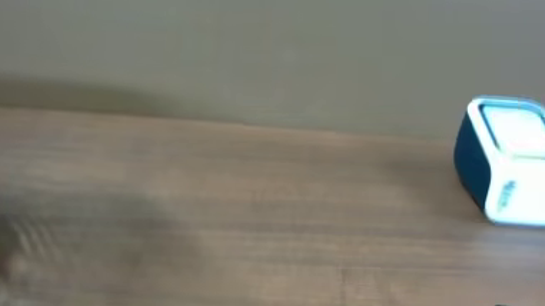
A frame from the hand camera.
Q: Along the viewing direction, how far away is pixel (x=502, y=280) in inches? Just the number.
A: 15.5
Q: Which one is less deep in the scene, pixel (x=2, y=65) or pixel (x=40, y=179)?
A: pixel (x=40, y=179)
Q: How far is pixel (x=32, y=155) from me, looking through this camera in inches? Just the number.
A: 20.0
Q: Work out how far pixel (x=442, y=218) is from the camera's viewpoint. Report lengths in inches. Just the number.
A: 18.6
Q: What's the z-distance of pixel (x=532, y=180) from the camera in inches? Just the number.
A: 17.7
